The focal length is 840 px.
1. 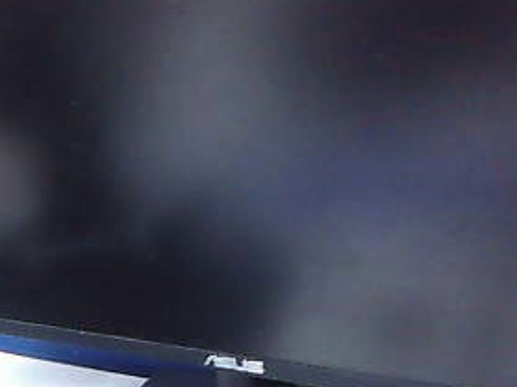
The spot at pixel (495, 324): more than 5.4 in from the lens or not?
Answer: yes
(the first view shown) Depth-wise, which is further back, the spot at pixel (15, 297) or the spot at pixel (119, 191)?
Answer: the spot at pixel (15, 297)
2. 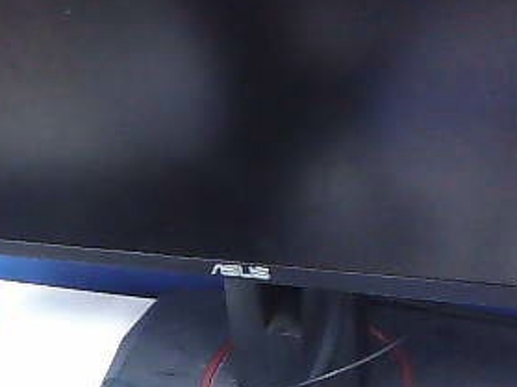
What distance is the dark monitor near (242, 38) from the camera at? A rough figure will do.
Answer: approximately 13 in
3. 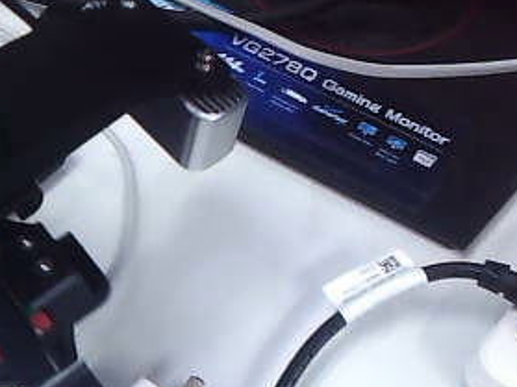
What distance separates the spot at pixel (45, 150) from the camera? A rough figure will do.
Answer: approximately 9 in
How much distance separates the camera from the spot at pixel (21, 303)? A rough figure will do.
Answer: approximately 9 in
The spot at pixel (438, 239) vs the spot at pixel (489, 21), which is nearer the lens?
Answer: the spot at pixel (438, 239)
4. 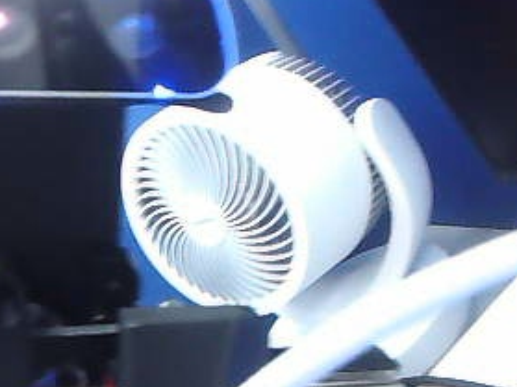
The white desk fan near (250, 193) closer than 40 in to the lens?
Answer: yes
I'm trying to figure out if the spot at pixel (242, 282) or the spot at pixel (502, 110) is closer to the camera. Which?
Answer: the spot at pixel (502, 110)
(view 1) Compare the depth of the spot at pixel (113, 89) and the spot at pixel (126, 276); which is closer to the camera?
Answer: the spot at pixel (113, 89)
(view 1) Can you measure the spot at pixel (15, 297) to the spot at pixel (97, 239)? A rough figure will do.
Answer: approximately 3 in
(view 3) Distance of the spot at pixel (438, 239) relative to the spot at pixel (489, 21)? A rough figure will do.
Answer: approximately 5 in
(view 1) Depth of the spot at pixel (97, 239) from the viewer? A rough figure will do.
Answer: approximately 15 in
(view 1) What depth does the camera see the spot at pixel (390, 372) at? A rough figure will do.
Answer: approximately 14 in
